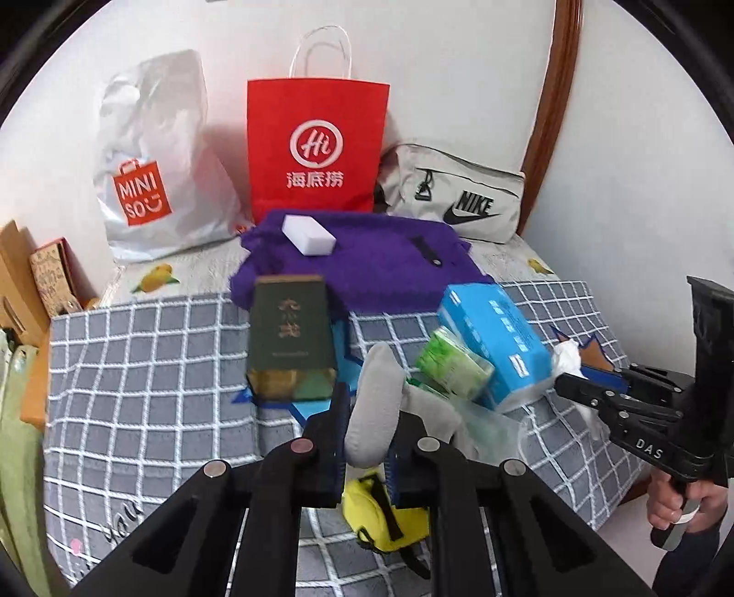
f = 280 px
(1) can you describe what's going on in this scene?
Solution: a black gripper is reaching over a checked cover with a dark green box, a blue box, a green pack and a yellow and black item on it. behind them is a spread-out purple cloth, with a few bags lined up against the white wall. a hand on the right is holding another black device.
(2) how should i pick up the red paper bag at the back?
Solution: lift it by its top handle
(3) How far does the camera sit from the point at 386,419?
Solution: roughly 0.088 metres
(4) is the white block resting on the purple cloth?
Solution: yes, it's sitting on the purple cloth.
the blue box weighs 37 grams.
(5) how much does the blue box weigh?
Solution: 37 grams
